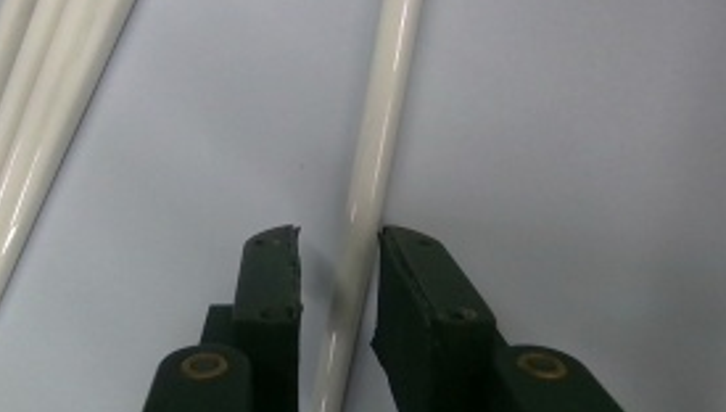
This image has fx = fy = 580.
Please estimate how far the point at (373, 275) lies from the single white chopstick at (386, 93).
Straight line: 3.5 cm.

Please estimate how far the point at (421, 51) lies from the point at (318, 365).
Straight line: 6.5 cm.

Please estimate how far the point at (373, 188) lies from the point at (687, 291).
Straight line: 5.6 cm.

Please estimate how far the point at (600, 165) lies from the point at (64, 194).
Straight line: 11.5 cm.

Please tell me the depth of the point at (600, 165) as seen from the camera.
Around 10.4 cm.

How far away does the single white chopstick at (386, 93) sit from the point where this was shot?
Estimated at 11.2 cm.

